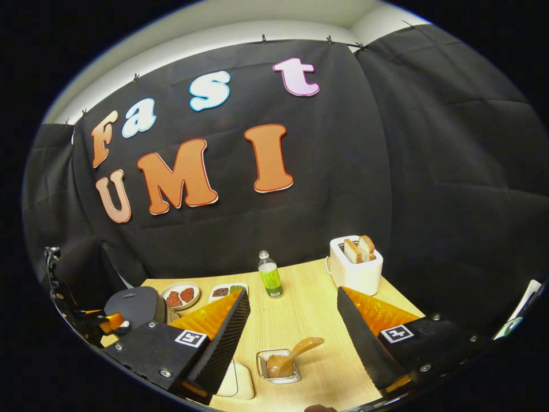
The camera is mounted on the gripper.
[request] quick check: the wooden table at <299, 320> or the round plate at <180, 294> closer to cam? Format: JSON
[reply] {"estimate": "wooden table"}
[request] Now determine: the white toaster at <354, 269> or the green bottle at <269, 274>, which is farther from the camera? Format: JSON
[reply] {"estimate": "green bottle"}
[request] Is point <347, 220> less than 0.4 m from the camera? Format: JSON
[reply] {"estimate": false}
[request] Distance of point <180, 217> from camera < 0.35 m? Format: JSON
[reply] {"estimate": false}
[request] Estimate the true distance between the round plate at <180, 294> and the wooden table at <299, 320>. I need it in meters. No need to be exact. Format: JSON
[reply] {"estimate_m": 0.53}
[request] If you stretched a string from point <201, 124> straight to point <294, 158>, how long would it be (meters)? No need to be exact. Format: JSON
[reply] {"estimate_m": 0.44}
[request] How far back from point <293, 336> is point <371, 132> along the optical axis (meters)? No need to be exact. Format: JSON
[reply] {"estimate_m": 0.34}
